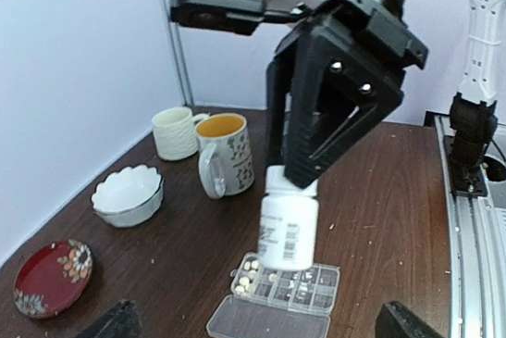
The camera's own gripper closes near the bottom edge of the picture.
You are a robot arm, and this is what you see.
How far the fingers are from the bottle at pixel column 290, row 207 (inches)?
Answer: roughly 3.2in
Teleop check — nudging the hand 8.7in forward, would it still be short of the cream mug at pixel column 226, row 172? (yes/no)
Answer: yes
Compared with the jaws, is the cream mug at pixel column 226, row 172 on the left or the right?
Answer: left
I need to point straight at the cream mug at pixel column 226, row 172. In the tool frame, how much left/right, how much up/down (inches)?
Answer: left 2.2in / down 5.5in
